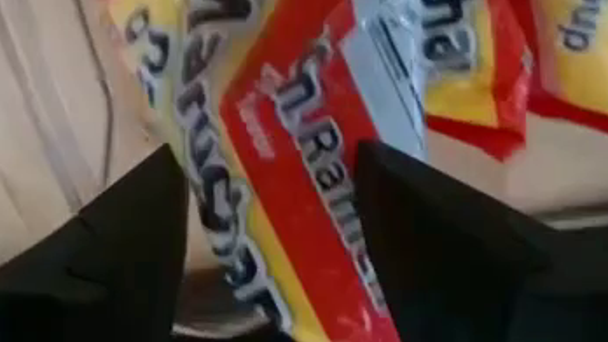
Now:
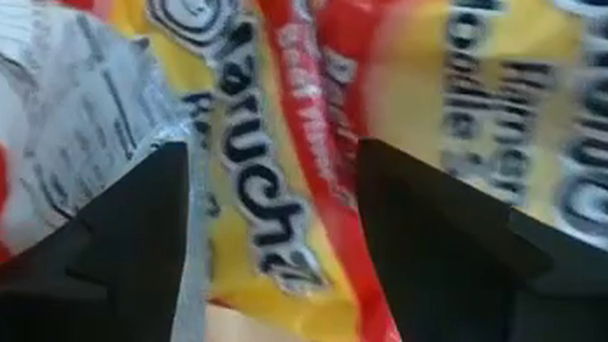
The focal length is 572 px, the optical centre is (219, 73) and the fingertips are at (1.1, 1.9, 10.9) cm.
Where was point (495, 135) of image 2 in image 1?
out of view
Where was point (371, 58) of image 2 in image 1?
out of view
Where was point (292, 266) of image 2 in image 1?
[455, 49]
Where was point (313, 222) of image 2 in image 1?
[481, 5]
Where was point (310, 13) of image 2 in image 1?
out of view
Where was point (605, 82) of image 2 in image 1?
out of view
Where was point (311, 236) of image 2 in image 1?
[478, 18]
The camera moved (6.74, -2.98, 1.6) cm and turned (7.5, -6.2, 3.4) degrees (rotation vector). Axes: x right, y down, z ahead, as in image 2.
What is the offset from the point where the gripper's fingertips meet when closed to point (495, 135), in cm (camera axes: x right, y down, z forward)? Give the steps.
In image 1: out of view, so can't triangulate
Estimated depth ≈ 10.6 cm
Right of the camera = (x - centre x) × depth / focal length = (495 - 219) × 10.6 / 572 = 5.1 cm
Down from the camera = (y - centre y) × depth / focal length = (135 - 73) × 10.6 / 572 = 1.1 cm
From the fingertips = (right, down, depth) - fingertips = (5.1, 1.1, 10.6) - (1.1, 1.9, 10.9) = (4.0, -0.8, -0.3) cm
If I closed now, would that point be between the fingertips? maybe
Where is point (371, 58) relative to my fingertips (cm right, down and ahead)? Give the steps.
In image 1: out of view, so can't triangulate
Estimated depth ≈ 11.1 cm
Right of the camera = (x - centre x) × depth / focal length = (371 - 219) × 11.1 / 572 = 2.9 cm
Down from the camera = (y - centre y) × depth / focal length = (58 - 73) × 11.1 / 572 = -0.3 cm
From the fingertips = (right, down, depth) - fingertips = (2.9, -0.3, 11.1) - (1.1, 1.9, 10.9) = (1.8, -2.2, 0.2) cm
If I closed now, would that point be between the fingertips? no
